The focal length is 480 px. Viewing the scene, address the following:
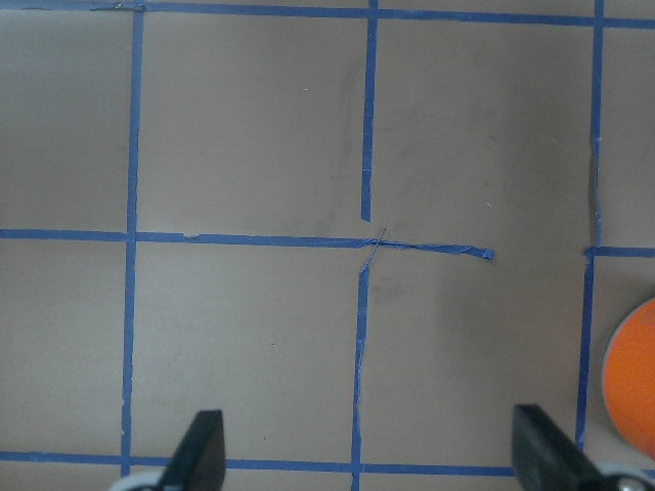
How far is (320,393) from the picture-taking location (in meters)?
0.51

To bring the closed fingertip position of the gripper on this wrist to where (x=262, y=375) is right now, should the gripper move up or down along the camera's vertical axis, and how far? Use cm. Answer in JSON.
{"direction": "down", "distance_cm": 8.0}

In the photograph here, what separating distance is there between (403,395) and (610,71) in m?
0.41

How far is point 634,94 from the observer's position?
1.644ft

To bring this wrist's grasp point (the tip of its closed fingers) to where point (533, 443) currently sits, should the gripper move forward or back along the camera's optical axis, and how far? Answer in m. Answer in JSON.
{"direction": "back", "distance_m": 0.031}

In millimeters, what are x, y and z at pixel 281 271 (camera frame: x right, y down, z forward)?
(-50, 26, 505)

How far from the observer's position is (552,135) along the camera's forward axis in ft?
1.65

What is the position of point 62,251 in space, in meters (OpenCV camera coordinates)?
(-0.281, 0.004, 0.501)

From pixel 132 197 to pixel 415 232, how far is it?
0.30 m

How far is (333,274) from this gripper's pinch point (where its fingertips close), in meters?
0.35

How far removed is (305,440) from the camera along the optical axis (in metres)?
0.51

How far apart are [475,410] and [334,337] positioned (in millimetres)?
172

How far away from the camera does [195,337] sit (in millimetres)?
506

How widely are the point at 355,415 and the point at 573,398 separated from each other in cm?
23.6

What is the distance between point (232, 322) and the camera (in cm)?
50.6

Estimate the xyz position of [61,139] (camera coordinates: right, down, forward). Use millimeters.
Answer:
(-280, -113, 497)

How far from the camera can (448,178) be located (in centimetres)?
50.3

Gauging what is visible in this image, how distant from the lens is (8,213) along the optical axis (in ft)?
1.64

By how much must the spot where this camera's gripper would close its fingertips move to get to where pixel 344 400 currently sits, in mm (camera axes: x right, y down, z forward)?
(4, 107, 349)

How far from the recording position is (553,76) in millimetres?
500

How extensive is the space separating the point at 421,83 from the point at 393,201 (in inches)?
4.99

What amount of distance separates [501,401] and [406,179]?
10.23 inches
